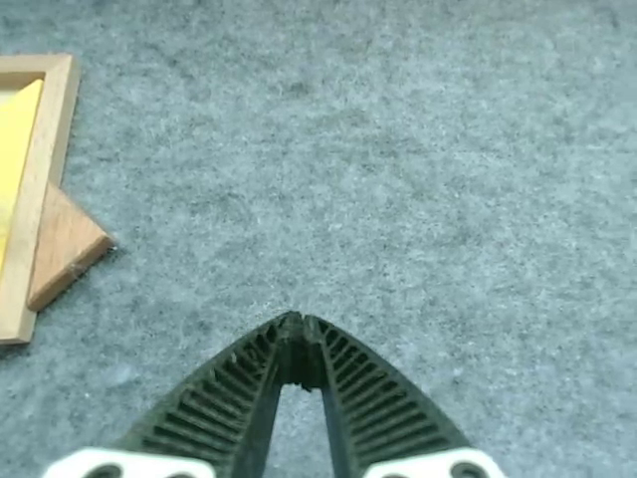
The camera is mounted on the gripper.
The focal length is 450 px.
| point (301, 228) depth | 17.5 cm |
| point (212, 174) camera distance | 18.2 cm |
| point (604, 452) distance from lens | 15.0 cm |
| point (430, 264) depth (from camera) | 17.2 cm |
